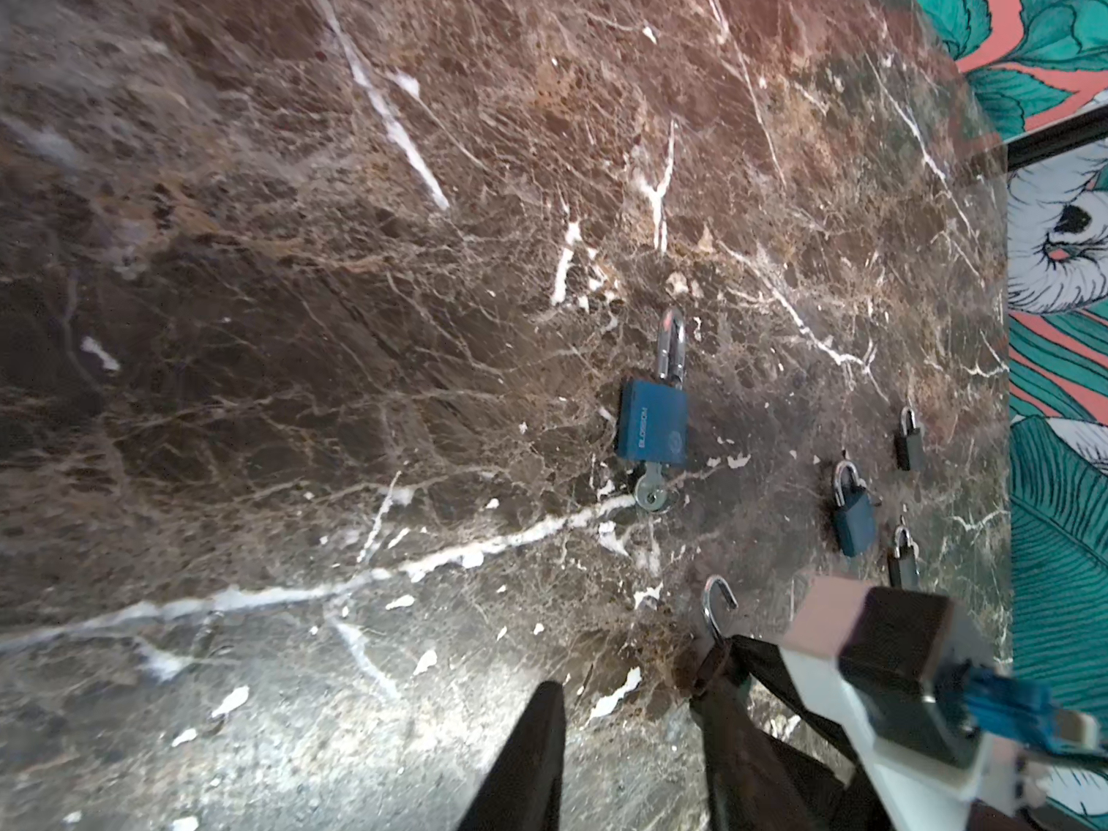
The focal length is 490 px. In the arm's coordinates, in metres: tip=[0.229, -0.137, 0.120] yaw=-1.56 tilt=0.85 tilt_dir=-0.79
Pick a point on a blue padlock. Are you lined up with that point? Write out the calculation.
Blue padlock: pixel (650, 422)
Where the gripper would land if lowered vertically: (426, 597)
Gap right in the image ≈ 0.094 m
Gap up in the image ≈ 0.064 m
Image right, in the arm's axes = (cos(yaw), sin(yaw)) = (cos(-1.56), sin(-1.56)) = (0.011, -1.000)
Image up, in the arm's axes = (-sin(yaw), cos(yaw)) = (1.000, 0.011)
Move = gap right × image right + gap up × image up = 0.094 × (0.011, -1.000) + 0.064 × (1.000, 0.011) = (0.065, -0.093) m
New position = tip + move = (0.229, -0.137) + (0.065, -0.093) = (0.294, -0.230) m
Distance to move = √(0.065² + (-0.093)²) = 0.113 m
Lined up (within 0.02 m)? 0.113 ≥ 0.02, so no
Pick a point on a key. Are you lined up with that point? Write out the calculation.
Key: pixel (650, 495)
Where the gripper would land if lowered vertically: (426, 597)
Gap right in the image ≈ 0.101 m
Gap up in the image ≈ 0.032 m
Image right, in the arm's axes = (cos(yaw), sin(yaw)) = (cos(-1.56), sin(-1.56)) = (0.011, -1.000)
Image up, in the arm's axes = (-sin(yaw), cos(yaw)) = (1.000, 0.011)
Move = gap right × image right + gap up × image up = 0.101 × (0.011, -1.000) + 0.032 × (1.000, 0.011) = (0.033, -0.101) m
New position = tip + move = (0.229, -0.137) + (0.033, -0.101) = (0.262, -0.238) m
Distance to move = √(0.033² + (-0.101)²) = 0.106 m
Lined up (within 0.02 m)? 0.106 ≥ 0.02, so no
